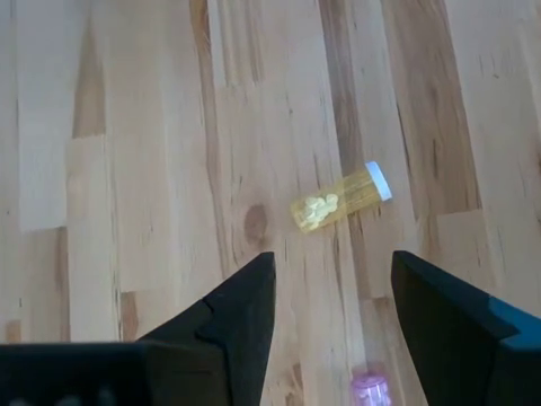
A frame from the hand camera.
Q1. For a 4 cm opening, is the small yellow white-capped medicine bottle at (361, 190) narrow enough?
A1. yes

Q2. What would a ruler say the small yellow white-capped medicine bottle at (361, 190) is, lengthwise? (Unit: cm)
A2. Taking its longest dimension, the small yellow white-capped medicine bottle at (361, 190) measures about 6.7 cm.

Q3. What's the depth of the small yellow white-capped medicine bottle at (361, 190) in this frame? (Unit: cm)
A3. The z-distance from the camera to the small yellow white-capped medicine bottle at (361, 190) is 24.8 cm.

